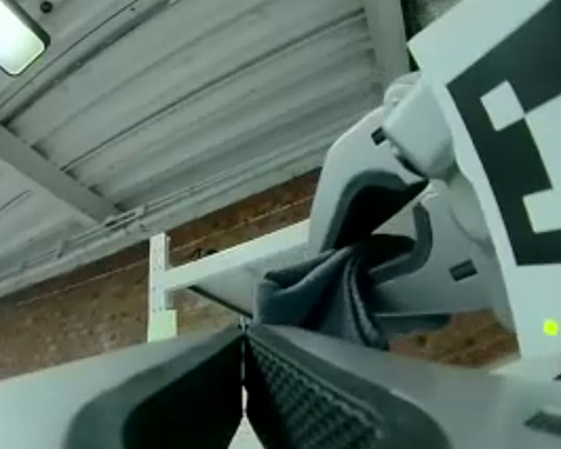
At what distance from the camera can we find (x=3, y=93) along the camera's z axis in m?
1.144

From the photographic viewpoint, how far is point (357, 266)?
0.166 m

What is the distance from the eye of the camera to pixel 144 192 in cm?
201.1

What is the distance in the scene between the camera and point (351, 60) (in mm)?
1490

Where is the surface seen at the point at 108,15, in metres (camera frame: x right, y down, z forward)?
(-0.695, -0.845, 1.007)

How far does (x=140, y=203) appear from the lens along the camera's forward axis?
6.900ft

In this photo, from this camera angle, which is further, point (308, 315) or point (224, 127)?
point (224, 127)

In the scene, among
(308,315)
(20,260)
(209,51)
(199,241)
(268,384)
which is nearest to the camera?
(268,384)

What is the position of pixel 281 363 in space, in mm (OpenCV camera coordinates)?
(1, 42, 94)

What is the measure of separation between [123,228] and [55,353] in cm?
95.2

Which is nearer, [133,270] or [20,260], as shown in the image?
[133,270]

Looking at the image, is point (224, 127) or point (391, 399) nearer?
point (391, 399)

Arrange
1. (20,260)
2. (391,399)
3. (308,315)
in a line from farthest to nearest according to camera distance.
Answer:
1. (20,260)
2. (308,315)
3. (391,399)

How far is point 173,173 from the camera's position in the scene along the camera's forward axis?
1.913m

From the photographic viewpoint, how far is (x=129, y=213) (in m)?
1.825

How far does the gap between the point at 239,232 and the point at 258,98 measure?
71.3cm

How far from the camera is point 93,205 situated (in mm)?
1878

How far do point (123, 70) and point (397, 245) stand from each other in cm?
152.2

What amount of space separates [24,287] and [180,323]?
1.691 metres

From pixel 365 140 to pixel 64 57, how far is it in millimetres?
1556

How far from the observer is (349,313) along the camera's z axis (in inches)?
6.09

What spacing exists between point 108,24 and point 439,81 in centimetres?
146.4

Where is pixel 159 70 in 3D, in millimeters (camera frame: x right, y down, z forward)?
(-563, -716, 1305)
